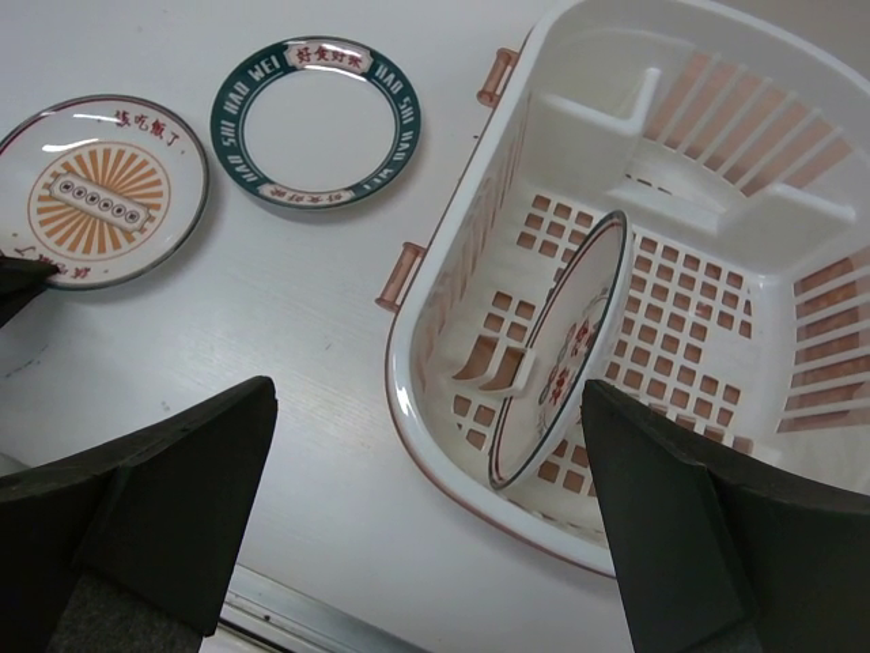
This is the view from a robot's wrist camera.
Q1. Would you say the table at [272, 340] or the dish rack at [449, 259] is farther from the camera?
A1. The table.

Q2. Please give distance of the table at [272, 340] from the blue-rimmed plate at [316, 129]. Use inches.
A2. 8.5 inches.

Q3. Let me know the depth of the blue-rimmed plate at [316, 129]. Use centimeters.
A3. 52.4 centimeters.

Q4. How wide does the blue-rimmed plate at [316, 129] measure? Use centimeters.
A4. 19.9 centimeters.

